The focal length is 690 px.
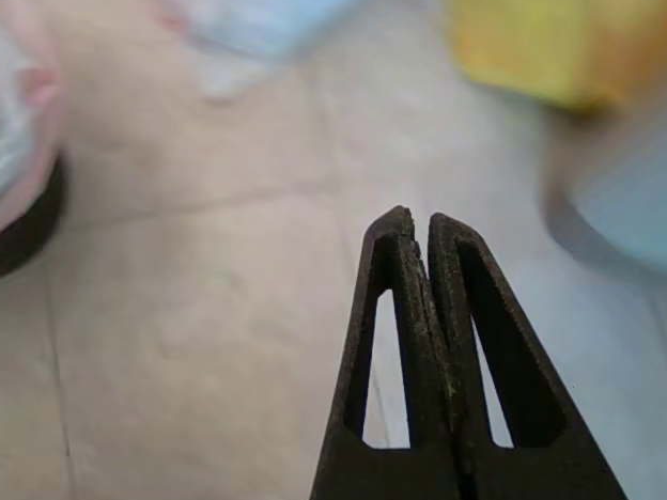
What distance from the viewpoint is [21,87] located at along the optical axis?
1.581 feet

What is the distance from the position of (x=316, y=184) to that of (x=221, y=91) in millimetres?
142

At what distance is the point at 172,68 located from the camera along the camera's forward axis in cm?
75.1

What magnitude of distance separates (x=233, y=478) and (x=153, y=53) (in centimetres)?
44.9

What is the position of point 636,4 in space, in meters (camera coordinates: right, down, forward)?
(0.217, -0.175, 0.481)

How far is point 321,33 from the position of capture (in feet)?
2.49

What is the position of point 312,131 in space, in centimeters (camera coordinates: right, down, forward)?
(-2.0, -12.6, 74.1)

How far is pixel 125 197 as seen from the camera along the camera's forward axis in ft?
2.37

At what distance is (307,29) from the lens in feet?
2.35

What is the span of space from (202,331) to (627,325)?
436 millimetres

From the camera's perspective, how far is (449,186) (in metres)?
0.73

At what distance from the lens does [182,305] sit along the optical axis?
0.70 metres

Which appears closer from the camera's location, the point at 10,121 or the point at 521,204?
the point at 10,121

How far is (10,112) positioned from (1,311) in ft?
0.89

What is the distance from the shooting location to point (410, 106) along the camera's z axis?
749mm

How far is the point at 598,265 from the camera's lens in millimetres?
689

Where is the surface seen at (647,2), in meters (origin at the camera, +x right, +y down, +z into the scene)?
(0.221, -0.174, 0.472)

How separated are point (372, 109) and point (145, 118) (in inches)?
9.46

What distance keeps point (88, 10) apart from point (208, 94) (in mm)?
166

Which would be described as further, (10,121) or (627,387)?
(627,387)

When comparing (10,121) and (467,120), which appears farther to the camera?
(467,120)
